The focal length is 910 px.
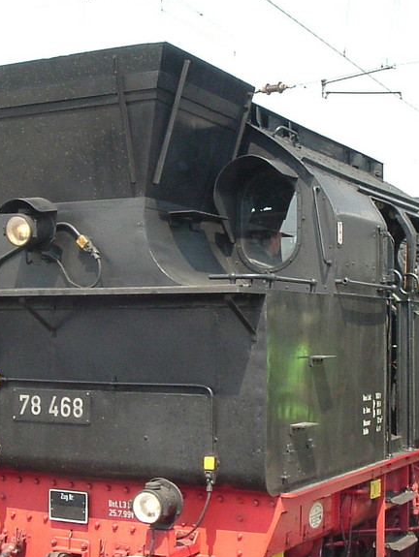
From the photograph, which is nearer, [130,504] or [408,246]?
[130,504]

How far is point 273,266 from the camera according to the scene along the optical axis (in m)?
5.14

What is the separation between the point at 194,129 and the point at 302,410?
1.57 meters

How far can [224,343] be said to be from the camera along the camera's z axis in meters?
4.27

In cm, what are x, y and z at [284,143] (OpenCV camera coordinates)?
(43, -78, 538)

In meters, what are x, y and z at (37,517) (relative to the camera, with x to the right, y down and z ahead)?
(-0.92, 1.28, 4.76)

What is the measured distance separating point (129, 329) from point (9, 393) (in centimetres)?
84

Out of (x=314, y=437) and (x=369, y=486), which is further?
(x=369, y=486)

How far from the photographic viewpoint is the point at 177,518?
425cm

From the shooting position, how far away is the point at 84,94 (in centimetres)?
470

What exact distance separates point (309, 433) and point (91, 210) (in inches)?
64.2

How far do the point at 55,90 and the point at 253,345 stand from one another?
174cm

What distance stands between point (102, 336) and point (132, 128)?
3.49 feet

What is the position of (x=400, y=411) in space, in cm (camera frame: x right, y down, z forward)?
(127, 89, 615)

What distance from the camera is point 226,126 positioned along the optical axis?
5.10m

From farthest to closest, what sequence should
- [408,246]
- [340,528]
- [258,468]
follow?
[408,246], [340,528], [258,468]

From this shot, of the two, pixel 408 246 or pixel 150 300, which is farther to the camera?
pixel 408 246

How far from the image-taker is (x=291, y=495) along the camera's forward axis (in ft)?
14.0

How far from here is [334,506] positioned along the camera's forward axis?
510 centimetres

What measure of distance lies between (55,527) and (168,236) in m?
1.65

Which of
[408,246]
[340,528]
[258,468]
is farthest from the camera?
[408,246]

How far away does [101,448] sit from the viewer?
14.8 ft

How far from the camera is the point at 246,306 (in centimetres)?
421
